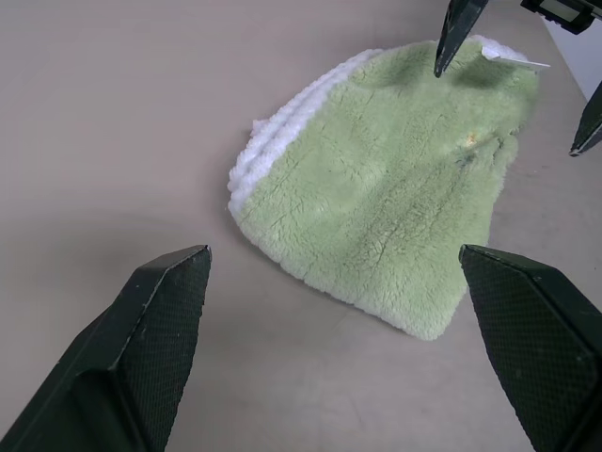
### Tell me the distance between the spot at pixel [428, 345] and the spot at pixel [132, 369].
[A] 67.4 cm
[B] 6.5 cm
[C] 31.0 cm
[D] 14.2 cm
D

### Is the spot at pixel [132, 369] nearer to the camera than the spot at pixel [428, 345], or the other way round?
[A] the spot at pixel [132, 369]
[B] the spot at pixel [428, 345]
A

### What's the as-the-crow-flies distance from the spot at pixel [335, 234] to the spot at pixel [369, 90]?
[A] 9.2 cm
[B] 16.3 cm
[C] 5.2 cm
A

